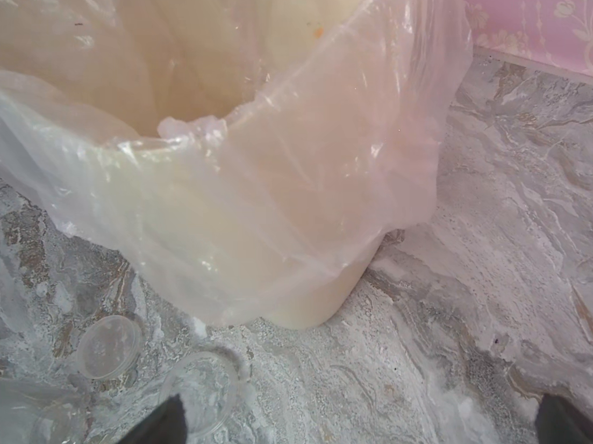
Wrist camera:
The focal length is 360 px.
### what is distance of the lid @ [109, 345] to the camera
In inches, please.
15.4 in

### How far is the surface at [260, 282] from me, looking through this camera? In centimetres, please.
15.8 cm

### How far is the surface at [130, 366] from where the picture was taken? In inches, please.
14.8 in

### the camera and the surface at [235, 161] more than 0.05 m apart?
yep

